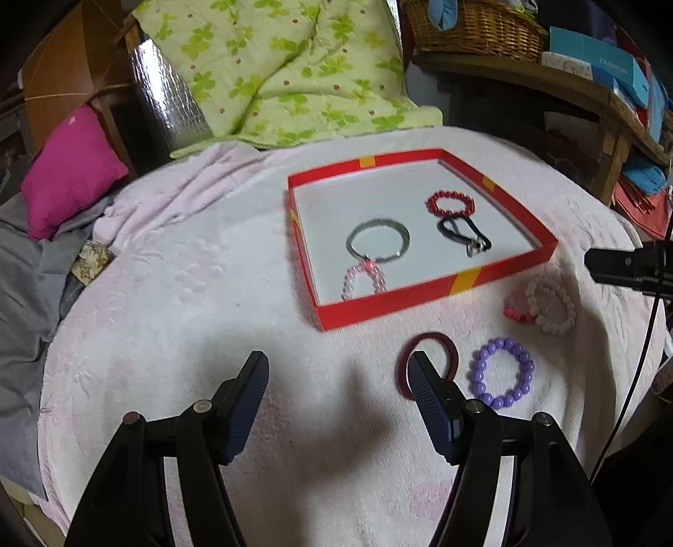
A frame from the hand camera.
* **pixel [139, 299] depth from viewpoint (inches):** 11.1
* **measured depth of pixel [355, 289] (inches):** 9.0
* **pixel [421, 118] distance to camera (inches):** 23.1
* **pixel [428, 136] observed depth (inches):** 20.8
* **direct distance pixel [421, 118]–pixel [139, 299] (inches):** 30.6
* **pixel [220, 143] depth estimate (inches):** 18.3
